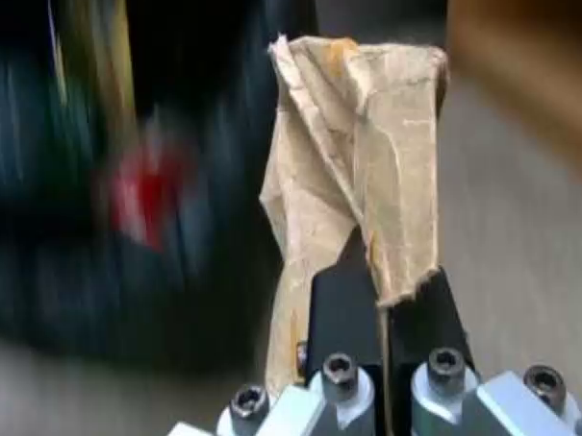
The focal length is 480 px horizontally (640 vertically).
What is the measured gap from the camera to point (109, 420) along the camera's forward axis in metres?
0.46

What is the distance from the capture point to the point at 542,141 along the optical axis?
0.67 m

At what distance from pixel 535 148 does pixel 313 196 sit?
0.66 meters

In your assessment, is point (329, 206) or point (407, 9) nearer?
point (329, 206)

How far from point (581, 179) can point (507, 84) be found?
0.543 ft

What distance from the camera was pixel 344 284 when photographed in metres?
0.11

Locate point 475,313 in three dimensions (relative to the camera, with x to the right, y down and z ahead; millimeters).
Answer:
(195, 76, 487)

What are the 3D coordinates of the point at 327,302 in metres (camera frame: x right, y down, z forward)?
(0.008, 0.014, 0.107)

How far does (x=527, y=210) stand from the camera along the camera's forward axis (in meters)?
0.59

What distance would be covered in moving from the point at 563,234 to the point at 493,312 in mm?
149

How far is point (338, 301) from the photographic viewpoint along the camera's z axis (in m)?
0.11

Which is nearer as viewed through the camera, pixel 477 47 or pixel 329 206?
pixel 329 206

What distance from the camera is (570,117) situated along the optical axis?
60.7cm

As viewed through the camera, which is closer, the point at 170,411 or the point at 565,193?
the point at 170,411

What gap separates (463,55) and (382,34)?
188 mm

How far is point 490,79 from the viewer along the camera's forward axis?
2.450ft

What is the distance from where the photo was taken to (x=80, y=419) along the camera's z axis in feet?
1.52
